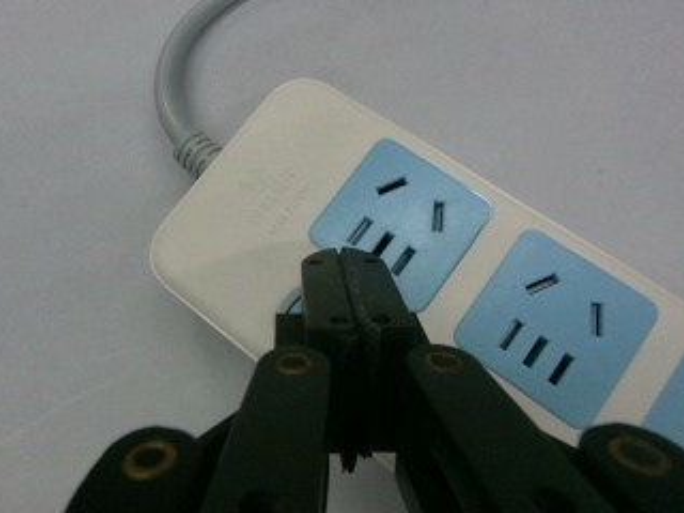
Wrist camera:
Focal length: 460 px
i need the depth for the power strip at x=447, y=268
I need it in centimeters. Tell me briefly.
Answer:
11 cm from the camera.
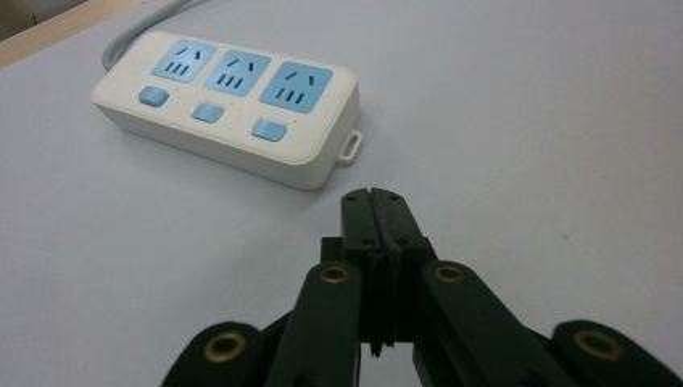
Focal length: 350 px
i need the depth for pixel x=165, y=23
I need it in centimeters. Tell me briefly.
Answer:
30 cm from the camera.
